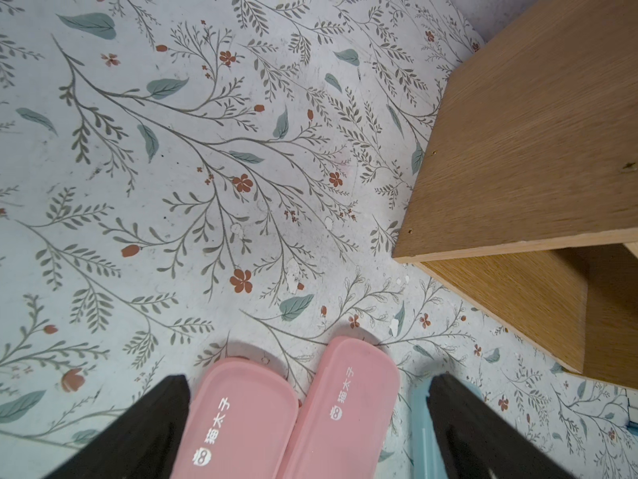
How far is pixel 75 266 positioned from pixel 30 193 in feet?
0.165

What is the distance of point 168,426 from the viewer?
81 mm

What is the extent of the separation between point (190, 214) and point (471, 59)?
351 mm

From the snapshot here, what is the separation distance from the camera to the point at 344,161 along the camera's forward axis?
0.265 meters

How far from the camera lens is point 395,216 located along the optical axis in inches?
11.06

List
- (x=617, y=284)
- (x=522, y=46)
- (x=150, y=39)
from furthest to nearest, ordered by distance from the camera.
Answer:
(x=617, y=284) → (x=522, y=46) → (x=150, y=39)

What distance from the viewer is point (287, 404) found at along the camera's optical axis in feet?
0.647

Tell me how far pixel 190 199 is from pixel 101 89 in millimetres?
93

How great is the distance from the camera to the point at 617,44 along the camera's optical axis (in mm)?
168

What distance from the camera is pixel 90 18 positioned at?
0.629ft

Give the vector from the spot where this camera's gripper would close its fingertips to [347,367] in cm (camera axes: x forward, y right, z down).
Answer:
(12.2, 2.3, 4.7)

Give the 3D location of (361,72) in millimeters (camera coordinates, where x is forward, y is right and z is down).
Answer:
(289, 45, -170)

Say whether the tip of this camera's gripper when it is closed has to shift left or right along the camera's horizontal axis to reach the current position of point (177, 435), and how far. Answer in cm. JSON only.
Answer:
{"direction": "left", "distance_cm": 4.4}

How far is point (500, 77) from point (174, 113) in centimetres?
29.4

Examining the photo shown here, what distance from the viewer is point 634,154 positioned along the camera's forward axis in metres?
0.135

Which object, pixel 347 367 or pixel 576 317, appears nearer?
pixel 347 367

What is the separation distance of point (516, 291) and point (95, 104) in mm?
429

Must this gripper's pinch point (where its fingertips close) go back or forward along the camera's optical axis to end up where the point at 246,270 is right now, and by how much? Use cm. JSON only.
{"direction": "forward", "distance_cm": 11.8}

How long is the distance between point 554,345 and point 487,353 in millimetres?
94

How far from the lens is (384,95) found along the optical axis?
29.8cm

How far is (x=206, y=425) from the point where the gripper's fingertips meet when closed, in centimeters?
12.2

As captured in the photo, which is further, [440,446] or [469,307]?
[469,307]

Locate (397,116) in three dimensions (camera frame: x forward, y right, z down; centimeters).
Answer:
(30.0, 8.7, -13.0)

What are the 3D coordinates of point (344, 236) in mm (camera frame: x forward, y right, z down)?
(254, 24, -3)

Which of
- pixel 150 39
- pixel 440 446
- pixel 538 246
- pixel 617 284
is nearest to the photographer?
pixel 440 446

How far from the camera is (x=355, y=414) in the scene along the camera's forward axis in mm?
213

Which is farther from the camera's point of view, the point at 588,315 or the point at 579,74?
the point at 588,315
